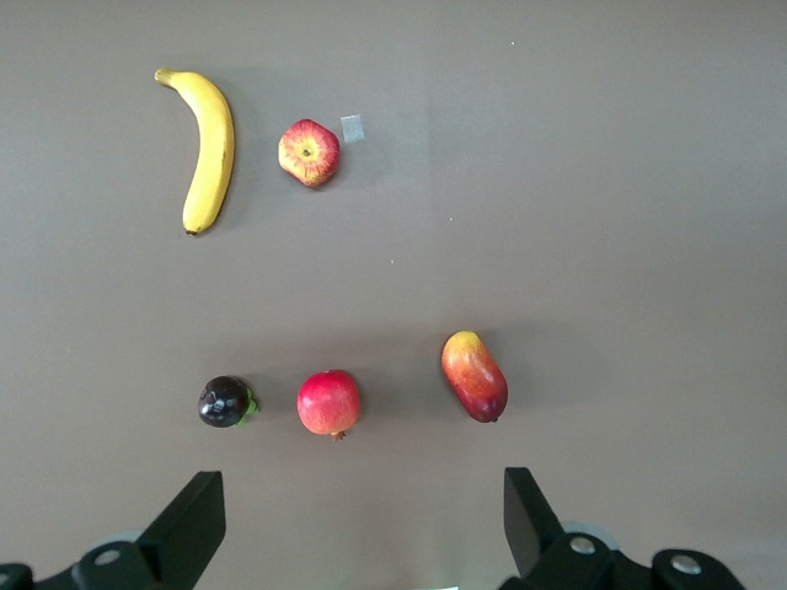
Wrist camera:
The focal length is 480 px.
Suppose the arm on whichever side of the frame is closer handles the banana. Is that the right-side arm?
no

Drawing a vertical divider line midway between the apple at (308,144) and the oval fruit at (476,380), which side of it is the oval fruit at (476,380) on, right or left?
right

Would someone who claims the banana lies left of the image centre be mistaken?
no

